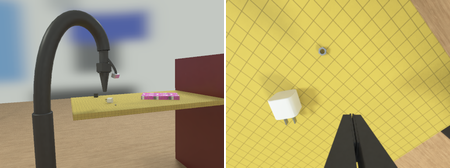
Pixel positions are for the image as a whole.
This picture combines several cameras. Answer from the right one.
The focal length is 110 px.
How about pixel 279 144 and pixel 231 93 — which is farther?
pixel 279 144

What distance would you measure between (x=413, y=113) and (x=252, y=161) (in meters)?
0.31

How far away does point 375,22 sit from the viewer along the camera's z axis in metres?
0.14

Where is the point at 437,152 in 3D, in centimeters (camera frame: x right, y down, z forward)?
(98.2, 67.7, 112.9)

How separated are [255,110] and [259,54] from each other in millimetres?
90

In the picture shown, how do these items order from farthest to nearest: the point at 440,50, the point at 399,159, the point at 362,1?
1. the point at 399,159
2. the point at 440,50
3. the point at 362,1

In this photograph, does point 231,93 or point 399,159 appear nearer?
point 231,93

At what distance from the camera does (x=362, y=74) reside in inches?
6.44

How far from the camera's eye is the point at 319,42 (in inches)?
5.81

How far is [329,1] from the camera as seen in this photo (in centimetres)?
13.3

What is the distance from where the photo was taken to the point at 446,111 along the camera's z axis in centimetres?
18.8

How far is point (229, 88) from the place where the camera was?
0.550 feet

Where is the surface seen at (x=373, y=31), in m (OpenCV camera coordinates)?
(0.045, -0.066, 0.145)

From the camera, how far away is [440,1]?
69.1 cm

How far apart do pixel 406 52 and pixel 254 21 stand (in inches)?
7.77

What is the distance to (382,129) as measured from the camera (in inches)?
7.81

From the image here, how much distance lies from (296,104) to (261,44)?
90 millimetres
